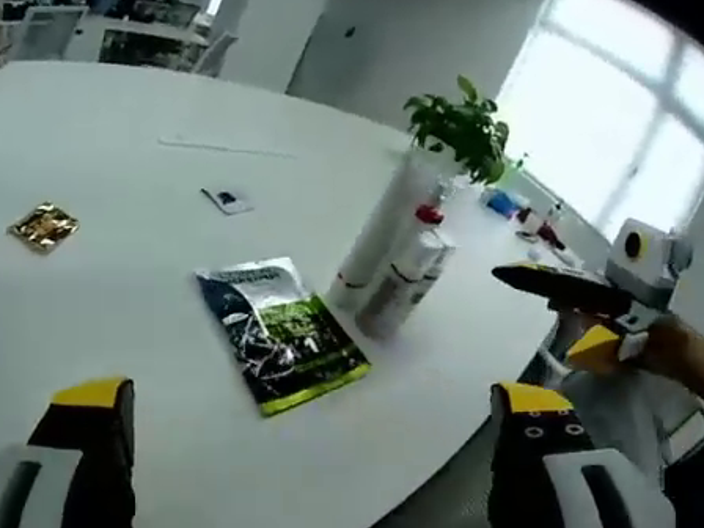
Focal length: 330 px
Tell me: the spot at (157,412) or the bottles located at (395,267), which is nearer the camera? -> The spot at (157,412).
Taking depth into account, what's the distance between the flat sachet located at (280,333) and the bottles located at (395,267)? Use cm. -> 12.1 centimetres.
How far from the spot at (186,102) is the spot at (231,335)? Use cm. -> 64.7 centimetres.
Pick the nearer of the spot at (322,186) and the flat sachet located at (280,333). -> The flat sachet located at (280,333).
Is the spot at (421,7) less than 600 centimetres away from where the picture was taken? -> Yes.
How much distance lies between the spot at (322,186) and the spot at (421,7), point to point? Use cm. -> 293.3 centimetres.
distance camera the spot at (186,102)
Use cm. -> 64.2 centimetres.
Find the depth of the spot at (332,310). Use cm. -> 35.5 centimetres.
